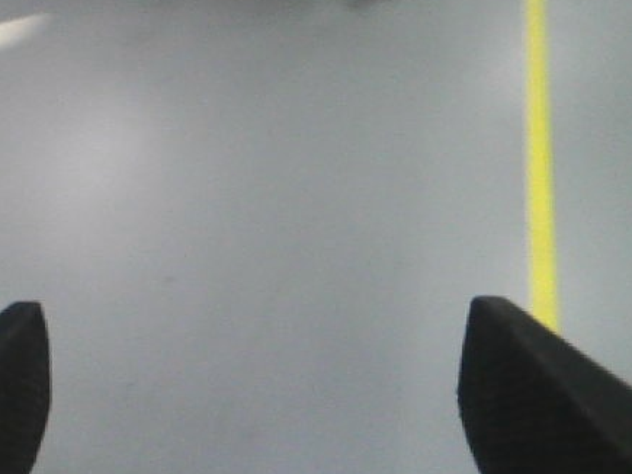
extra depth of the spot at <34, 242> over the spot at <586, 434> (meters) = 1.3
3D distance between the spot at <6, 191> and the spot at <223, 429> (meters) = 0.7
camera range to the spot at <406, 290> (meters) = 1.5
